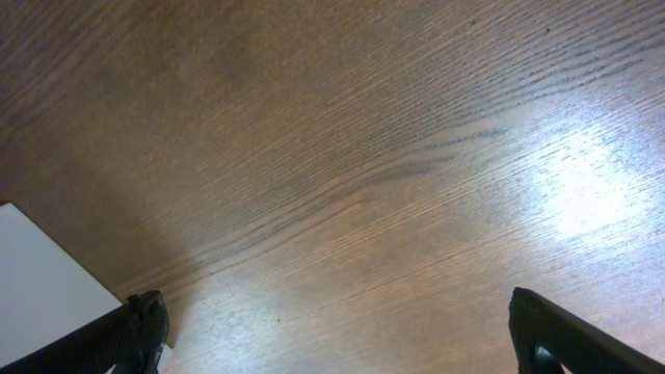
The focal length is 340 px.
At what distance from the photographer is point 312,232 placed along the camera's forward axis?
255 mm

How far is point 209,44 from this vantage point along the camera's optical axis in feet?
0.659

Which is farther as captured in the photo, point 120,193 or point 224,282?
point 224,282

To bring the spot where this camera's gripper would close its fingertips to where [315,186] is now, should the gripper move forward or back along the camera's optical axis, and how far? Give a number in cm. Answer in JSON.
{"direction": "forward", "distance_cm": 14.3}

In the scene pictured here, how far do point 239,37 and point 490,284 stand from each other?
0.832 feet

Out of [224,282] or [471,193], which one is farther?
[224,282]

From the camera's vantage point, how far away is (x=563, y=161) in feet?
0.709

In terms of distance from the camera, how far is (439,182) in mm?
229

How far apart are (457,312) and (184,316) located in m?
0.242

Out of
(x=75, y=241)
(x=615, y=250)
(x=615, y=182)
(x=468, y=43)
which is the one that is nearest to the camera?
(x=468, y=43)

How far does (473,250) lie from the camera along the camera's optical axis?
0.252 m

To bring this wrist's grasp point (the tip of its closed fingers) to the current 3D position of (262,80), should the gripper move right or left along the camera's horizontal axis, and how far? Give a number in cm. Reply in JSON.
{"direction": "left", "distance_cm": 4.1}

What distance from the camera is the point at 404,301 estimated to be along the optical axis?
0.916ft

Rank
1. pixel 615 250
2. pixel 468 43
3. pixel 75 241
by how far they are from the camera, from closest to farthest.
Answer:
1. pixel 468 43
2. pixel 615 250
3. pixel 75 241

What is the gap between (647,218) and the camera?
23.0cm

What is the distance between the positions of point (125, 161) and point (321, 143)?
14.3 centimetres

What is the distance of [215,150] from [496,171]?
18.9cm

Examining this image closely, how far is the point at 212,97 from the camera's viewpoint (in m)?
0.215

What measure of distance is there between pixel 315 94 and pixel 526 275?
210mm

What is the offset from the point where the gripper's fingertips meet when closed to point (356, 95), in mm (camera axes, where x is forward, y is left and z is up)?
(113, -17, 91)

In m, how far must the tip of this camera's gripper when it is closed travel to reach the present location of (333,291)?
0.193

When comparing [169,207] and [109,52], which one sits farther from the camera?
[169,207]

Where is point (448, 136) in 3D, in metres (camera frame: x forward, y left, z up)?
(0.215, -0.076, 0.031)

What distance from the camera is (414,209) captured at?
0.240 meters

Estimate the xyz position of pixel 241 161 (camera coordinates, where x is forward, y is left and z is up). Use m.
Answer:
(0.233, 0.061, 0.017)

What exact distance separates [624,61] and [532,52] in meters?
0.052

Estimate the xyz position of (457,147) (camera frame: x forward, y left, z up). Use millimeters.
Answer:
(217, -83, 25)
